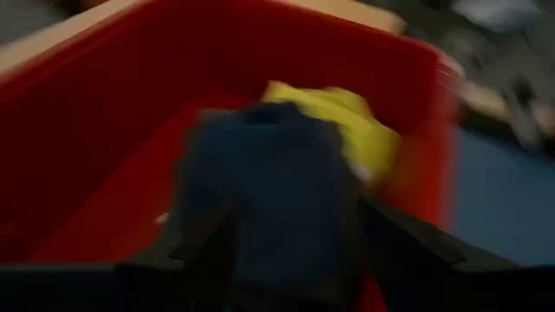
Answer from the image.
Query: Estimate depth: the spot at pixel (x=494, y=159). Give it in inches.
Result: Around 24.5in
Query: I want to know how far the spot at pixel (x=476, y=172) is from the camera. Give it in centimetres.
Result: Around 59.4cm
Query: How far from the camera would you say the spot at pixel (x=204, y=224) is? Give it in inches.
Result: Around 3.1in
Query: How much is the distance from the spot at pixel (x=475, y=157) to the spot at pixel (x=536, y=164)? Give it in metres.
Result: Around 0.143m
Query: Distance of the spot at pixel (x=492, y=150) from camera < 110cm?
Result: Yes
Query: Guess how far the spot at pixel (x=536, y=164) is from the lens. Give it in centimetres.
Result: Around 62.6cm
